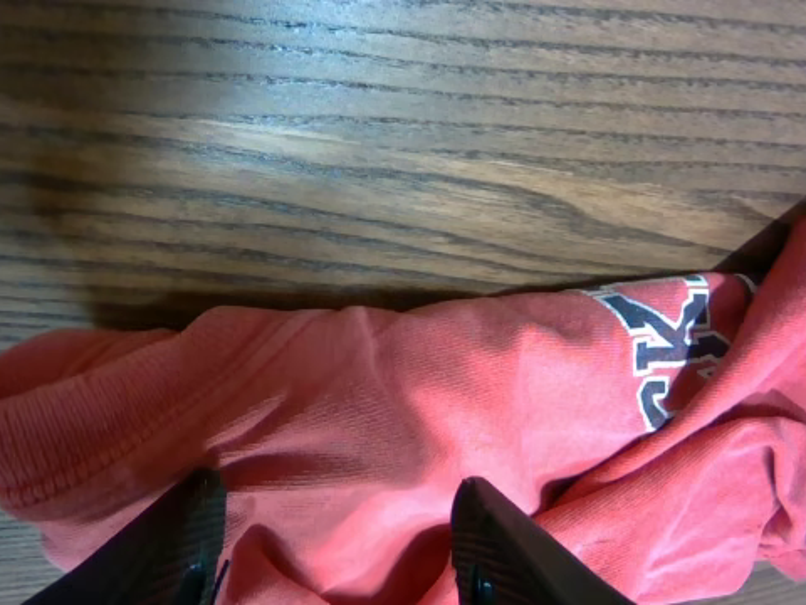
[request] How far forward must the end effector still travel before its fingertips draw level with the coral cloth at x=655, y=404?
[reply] Approx. 4.9 cm.
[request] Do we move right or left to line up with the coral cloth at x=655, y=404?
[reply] Right.
